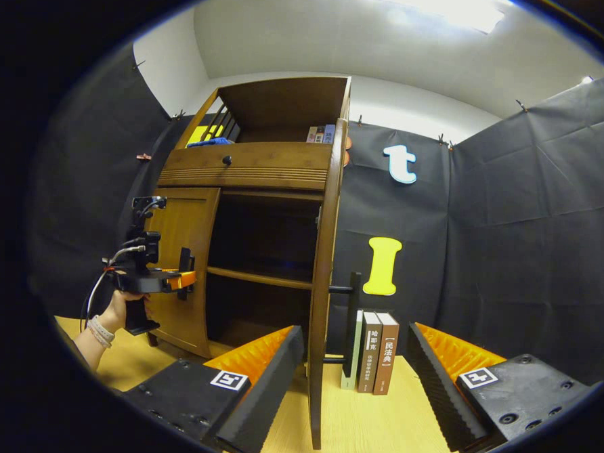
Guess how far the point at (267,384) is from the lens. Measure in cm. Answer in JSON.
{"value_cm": 7.6}

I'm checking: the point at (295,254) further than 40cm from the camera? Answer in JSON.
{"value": true}

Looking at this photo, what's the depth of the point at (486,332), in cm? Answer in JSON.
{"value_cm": 53.1}

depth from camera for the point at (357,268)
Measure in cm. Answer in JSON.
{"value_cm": 99.9}

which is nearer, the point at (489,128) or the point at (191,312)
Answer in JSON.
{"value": "point at (191,312)"}

